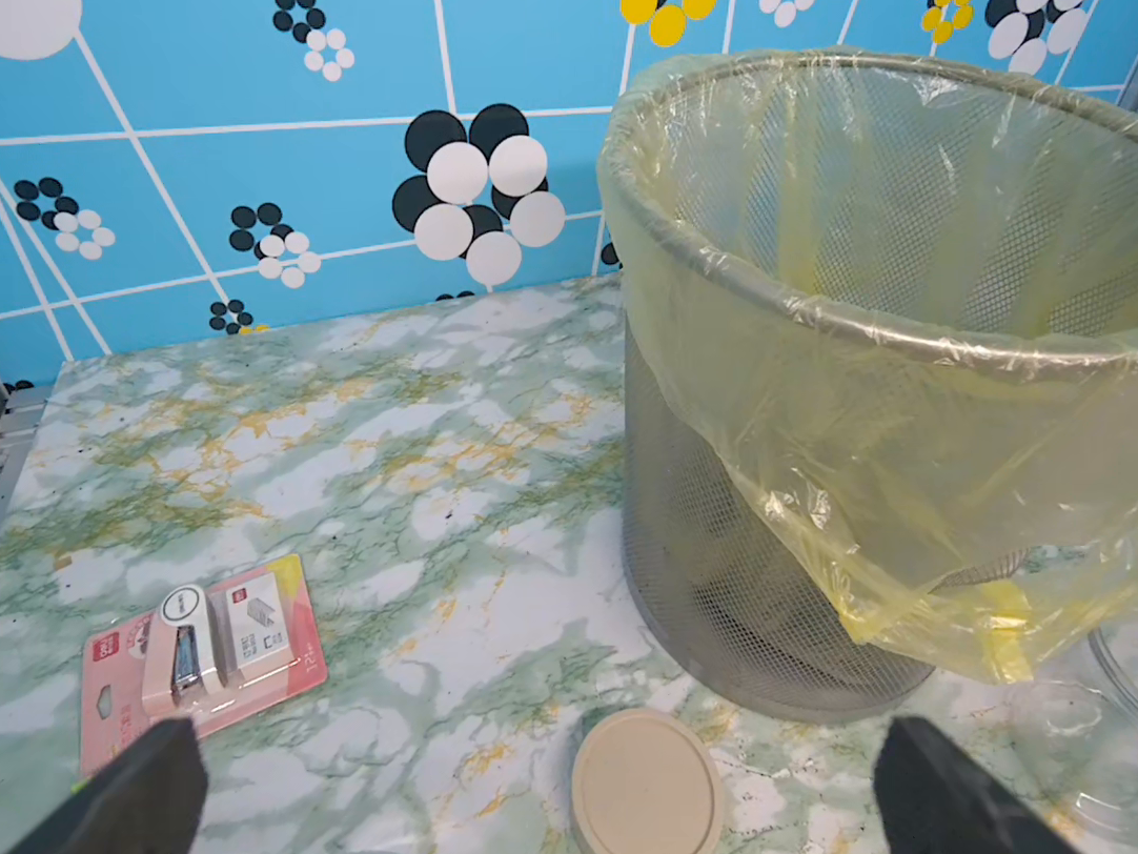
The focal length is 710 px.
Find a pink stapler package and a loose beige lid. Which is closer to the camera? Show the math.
Pink stapler package: at (202, 653), depth ~ 41.4 cm
Loose beige lid: at (644, 801), depth ~ 37.1 cm
Depths: 37.1 < 41.4
Answer: loose beige lid
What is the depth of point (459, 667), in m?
0.44
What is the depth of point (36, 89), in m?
0.53
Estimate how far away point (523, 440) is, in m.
0.58
